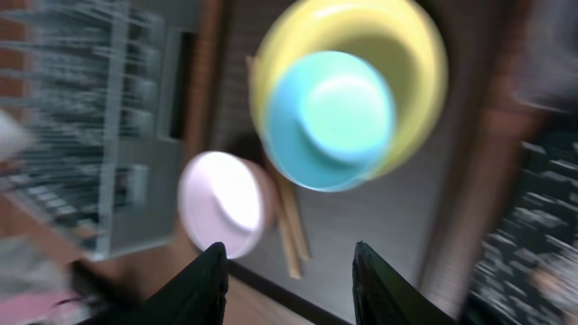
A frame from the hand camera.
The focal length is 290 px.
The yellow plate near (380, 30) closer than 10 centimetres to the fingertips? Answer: no
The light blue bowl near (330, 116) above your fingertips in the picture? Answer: yes
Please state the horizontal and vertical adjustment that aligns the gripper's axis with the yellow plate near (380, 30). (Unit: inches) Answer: 3.4 inches to the right, then 2.7 inches up
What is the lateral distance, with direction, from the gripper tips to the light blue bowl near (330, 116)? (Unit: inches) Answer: 1.7 inches to the right
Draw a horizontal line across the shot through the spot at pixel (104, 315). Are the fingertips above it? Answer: yes
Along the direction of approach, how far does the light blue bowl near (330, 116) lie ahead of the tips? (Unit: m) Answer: 0.216 metres
